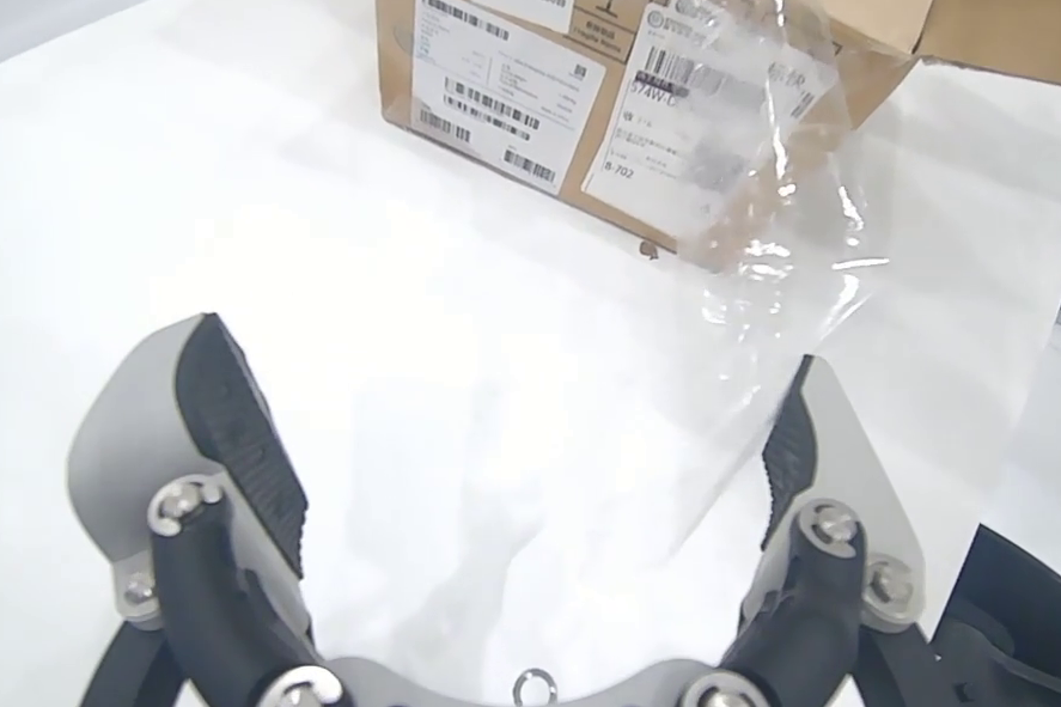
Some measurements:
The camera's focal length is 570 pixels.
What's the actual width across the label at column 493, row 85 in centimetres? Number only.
10.0
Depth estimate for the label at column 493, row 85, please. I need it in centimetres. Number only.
30.2
